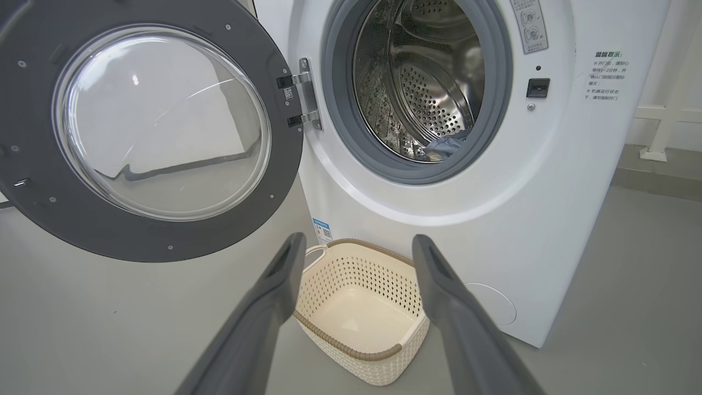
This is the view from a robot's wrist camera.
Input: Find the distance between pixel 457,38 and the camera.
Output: Along the camera's viewing axis, pixel 457,38 is 588 millimetres out.
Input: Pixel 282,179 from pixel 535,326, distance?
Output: From pixel 282,179 to pixel 535,326 it is 507 millimetres.
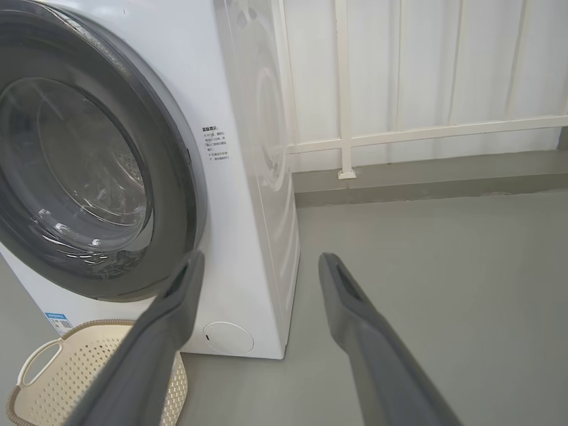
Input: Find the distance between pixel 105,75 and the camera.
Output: Along the camera's viewing axis, pixel 105,75 is 317 millimetres out.
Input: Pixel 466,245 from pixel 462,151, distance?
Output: From pixel 466,245 to pixel 462,151 it is 457 millimetres.
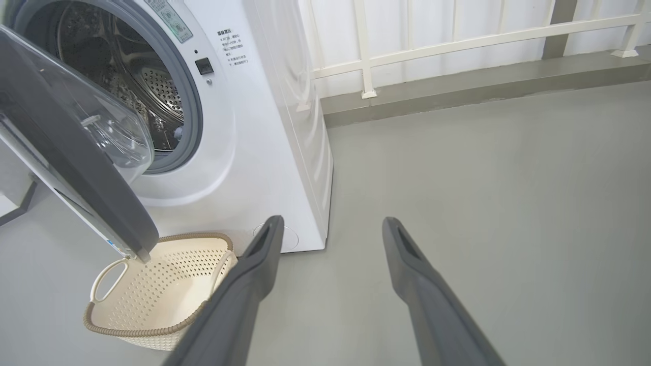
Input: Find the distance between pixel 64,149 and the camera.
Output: Along the camera's viewing axis, pixel 64,149 is 197 millimetres out.
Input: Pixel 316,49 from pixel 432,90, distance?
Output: From pixel 316,49 to pixel 432,90 it is 499 millimetres.
